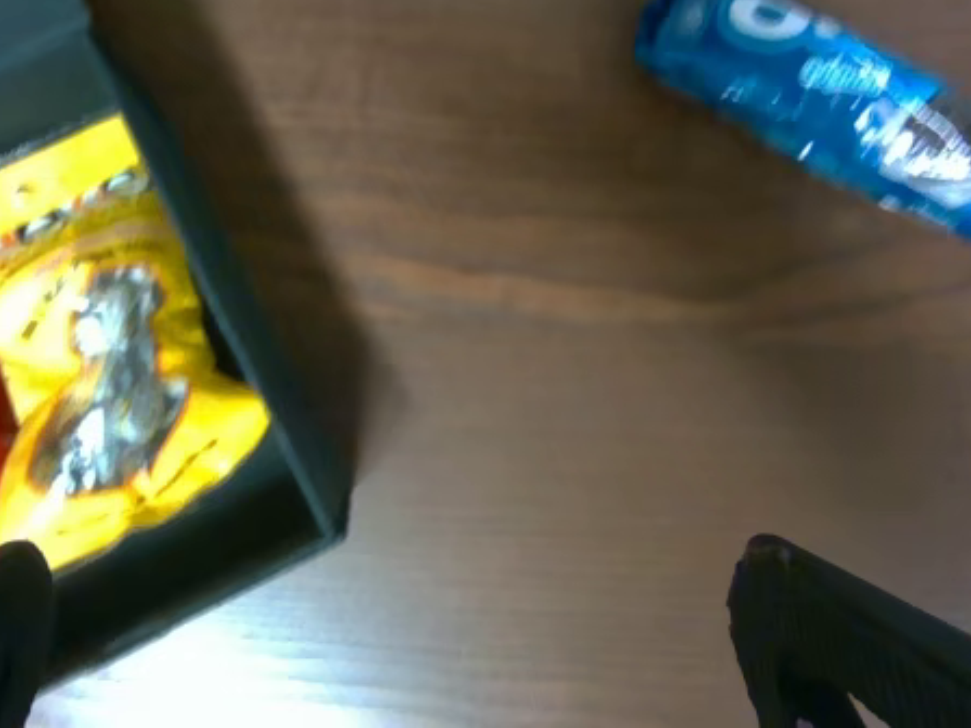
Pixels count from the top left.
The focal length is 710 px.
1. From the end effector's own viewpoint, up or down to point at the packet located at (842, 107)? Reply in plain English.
In this camera frame, the fingers aim at the packet located at (842, 107) once they move up.
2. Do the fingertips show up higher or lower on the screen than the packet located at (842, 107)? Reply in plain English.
The fingertips are lower in the shot.
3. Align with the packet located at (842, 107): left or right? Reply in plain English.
In the photo, the packet located at (842, 107) is found to the right of the gripper.
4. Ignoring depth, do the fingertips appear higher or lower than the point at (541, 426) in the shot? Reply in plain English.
The fingertips are lower in the shot.
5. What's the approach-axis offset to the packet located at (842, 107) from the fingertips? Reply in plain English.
Looking down the gripper's axis, the fingertips are behind the packet located at (842, 107) by 21.3 centimeters.
